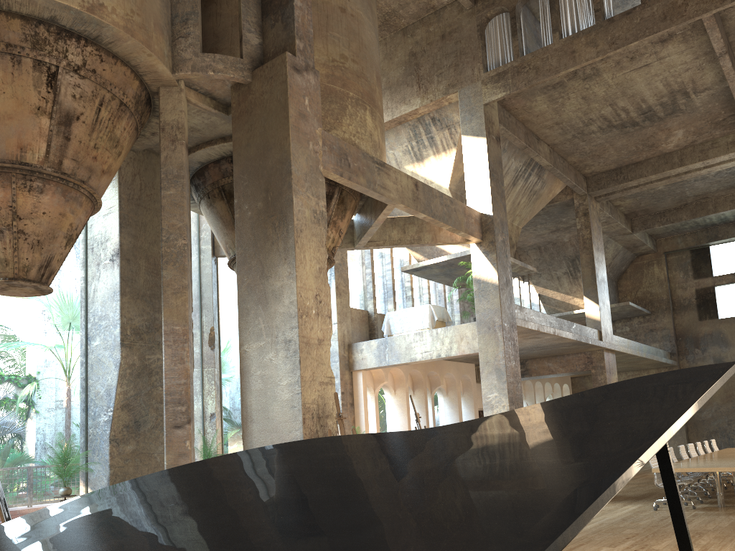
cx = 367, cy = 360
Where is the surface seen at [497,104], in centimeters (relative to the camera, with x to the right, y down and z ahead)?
(301, -596, 1465)

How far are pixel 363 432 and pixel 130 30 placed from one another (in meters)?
10.8

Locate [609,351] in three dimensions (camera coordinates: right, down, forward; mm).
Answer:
(7573, -277, 19719)

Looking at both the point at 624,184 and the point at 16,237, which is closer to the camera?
the point at 16,237

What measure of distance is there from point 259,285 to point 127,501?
7.09 metres

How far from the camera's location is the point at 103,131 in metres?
7.93

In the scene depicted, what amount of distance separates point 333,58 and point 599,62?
21.6ft

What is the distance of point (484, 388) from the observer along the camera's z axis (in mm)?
13601

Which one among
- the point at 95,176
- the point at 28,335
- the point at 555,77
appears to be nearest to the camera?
the point at 95,176

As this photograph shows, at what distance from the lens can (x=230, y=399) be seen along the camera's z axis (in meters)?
53.7

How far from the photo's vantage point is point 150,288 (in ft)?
33.1

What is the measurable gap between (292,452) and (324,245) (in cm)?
712

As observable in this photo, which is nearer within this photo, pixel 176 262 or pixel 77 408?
pixel 176 262

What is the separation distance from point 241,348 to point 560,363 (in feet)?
46.6

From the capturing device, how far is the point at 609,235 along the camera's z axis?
24.4 meters

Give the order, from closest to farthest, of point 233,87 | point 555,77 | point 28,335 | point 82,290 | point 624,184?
point 233,87
point 555,77
point 624,184
point 82,290
point 28,335

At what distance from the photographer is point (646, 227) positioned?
23921 millimetres

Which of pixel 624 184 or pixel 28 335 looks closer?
pixel 624 184

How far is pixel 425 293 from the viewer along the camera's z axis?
19.9 metres

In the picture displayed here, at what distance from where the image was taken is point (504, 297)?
1370cm

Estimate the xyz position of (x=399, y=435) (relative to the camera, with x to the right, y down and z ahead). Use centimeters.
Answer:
(6, 14, 115)

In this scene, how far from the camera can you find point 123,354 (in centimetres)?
959

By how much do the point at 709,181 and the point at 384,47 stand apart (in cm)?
1212
